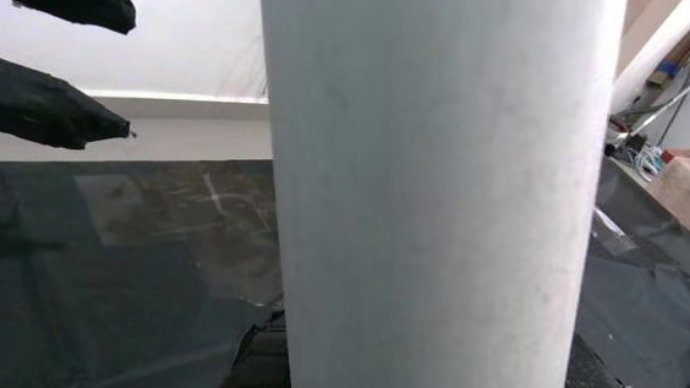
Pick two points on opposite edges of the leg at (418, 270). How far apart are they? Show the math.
Actual size ≈ 3.4 cm
Edges: (283, 270), (582, 270)
Apparent size = 582 − 283 = 299 px
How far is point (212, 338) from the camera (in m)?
0.271
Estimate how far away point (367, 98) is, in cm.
4.9
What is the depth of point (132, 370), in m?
0.240
